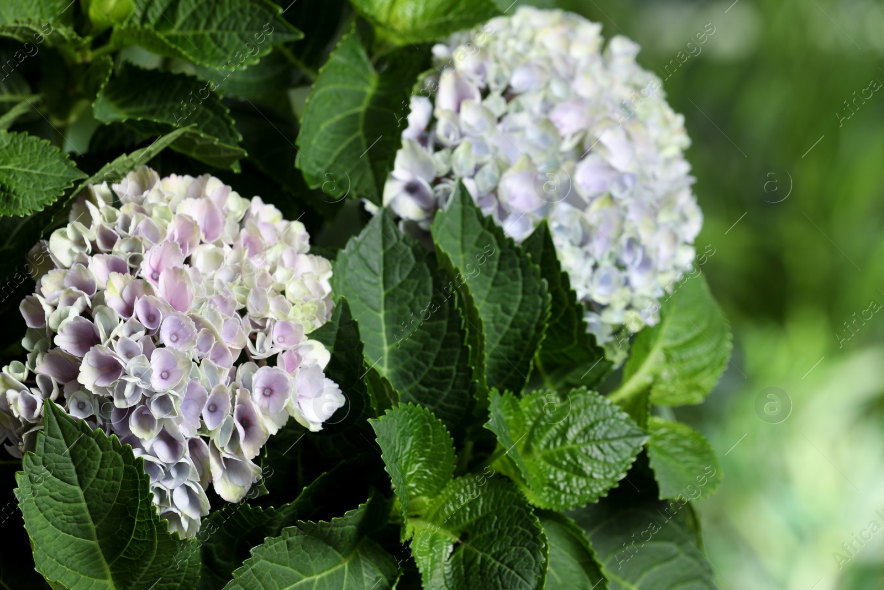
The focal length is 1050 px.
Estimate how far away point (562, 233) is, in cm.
46.7
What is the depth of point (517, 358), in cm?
45.1
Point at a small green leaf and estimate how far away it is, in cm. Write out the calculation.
Location: (408, 318)
Opposite edges: (363, 228), (461, 428)
Size in the image = √((461 - 363)² + (428 - 228)²) = 223 px
Real size ≈ 9.2 cm
Depth = focal length · real size / size in the image = 1050 · 9.2 / 223 = 43.3 cm
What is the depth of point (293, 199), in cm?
49.7
